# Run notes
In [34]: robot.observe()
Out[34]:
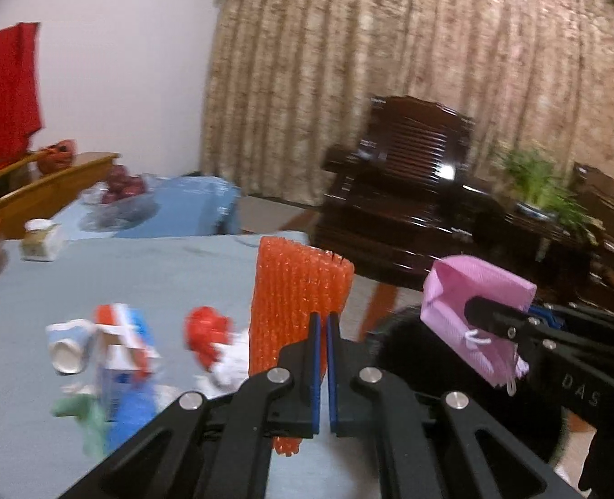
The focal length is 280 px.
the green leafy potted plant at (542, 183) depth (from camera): 115 centimeters
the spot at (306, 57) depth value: 186 centimeters
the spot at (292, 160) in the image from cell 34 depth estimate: 226 centimeters
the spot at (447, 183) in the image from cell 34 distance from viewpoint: 160 centimeters
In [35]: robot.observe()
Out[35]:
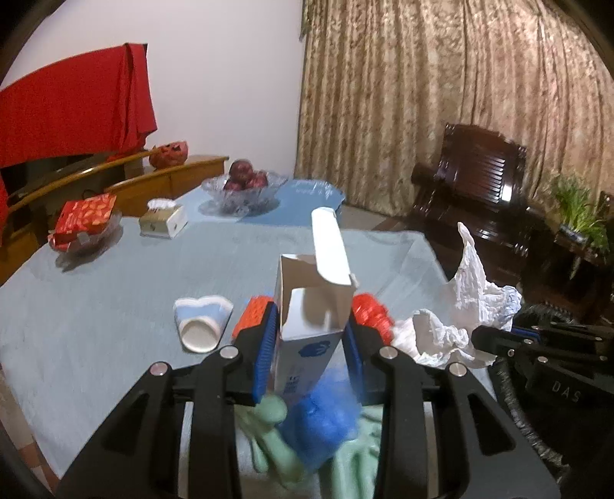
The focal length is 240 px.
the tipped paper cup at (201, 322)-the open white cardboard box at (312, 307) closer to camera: The open white cardboard box
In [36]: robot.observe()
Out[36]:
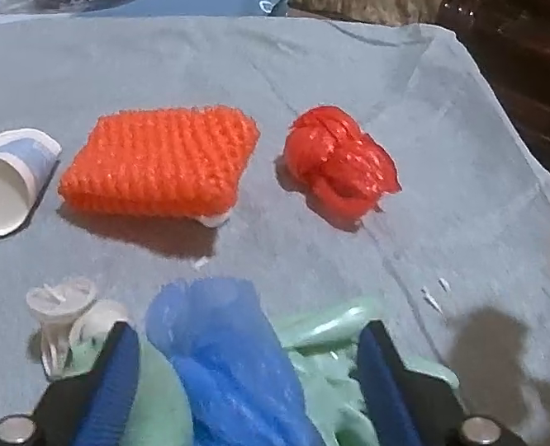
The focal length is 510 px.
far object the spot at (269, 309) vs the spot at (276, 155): The spot at (276, 155)
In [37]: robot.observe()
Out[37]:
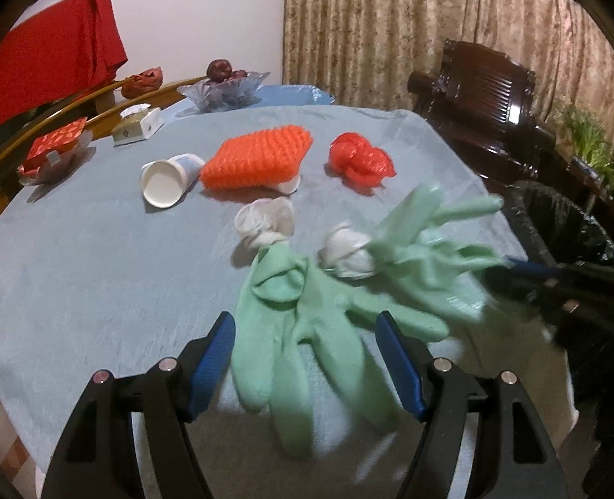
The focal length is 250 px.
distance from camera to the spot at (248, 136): 24 centimeters
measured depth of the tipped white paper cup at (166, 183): 23 centimeters
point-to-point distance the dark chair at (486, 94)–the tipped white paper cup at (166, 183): 191 centimeters
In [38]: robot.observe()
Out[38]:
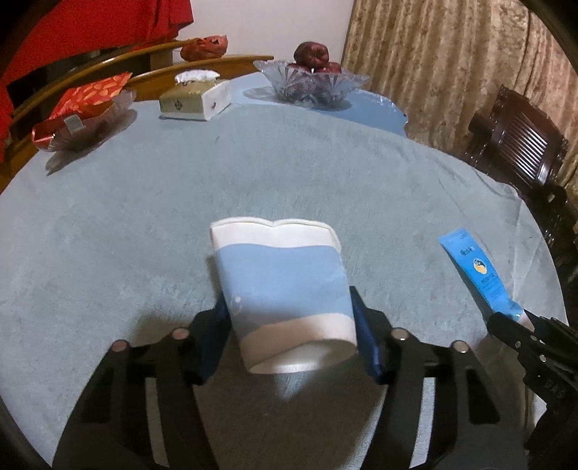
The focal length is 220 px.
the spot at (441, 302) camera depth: 14 centimeters
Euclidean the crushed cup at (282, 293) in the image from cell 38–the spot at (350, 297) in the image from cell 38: 3 centimeters
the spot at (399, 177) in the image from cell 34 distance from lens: 171 centimeters
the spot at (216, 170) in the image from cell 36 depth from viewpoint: 25 centimeters
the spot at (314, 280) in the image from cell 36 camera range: 27 centimeters
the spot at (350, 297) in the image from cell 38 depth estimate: 10 centimeters
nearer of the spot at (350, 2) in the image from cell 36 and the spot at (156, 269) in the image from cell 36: The spot at (156, 269) in the image from cell 36
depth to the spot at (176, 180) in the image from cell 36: 25 centimeters
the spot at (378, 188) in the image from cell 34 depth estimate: 178 centimeters
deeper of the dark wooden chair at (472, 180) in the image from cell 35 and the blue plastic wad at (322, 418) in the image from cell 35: The dark wooden chair
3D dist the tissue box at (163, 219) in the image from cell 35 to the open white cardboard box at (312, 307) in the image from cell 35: 55 centimeters
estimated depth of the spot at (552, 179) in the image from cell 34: 115 centimeters
